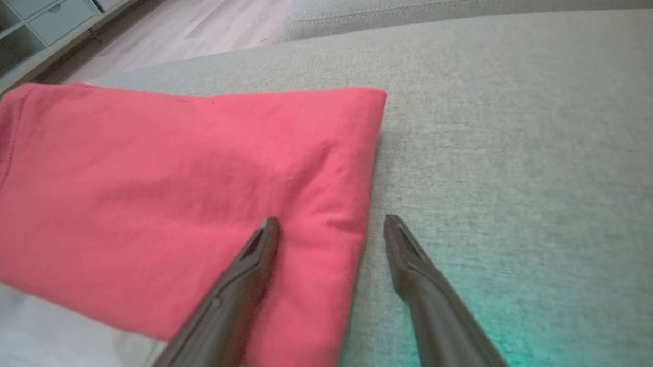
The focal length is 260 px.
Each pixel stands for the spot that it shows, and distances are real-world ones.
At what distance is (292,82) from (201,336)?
179 mm

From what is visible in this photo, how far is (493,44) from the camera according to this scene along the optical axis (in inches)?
7.17

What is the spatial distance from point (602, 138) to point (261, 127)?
15.2 cm

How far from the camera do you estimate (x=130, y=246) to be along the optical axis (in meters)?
0.094

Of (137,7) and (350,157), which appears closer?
(350,157)

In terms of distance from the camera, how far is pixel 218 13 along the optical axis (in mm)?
1653

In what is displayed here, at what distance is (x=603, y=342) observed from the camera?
69mm

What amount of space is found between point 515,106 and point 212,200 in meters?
0.152

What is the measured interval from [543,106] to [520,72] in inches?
1.34

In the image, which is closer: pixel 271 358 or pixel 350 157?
pixel 271 358

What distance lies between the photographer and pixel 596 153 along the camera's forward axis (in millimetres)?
108

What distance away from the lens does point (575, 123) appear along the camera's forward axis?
12.0 cm

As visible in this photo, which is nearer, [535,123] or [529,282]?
[529,282]

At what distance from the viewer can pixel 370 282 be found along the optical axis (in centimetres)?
9.3

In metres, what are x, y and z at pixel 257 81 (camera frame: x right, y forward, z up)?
(-0.055, 0.214, 0.081)

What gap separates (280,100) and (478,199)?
97mm

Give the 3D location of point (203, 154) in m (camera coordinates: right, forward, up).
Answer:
(-0.051, 0.109, 0.012)

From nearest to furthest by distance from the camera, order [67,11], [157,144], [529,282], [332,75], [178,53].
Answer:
[529,282]
[157,144]
[332,75]
[178,53]
[67,11]

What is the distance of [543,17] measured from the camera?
209 mm

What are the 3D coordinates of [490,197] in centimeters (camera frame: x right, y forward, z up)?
(6.6, 10.4, -0.5)

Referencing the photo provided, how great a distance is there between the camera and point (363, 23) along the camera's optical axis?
1.257ft

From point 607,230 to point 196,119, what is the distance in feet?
0.564

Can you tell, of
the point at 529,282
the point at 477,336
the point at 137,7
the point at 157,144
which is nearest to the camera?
the point at 477,336
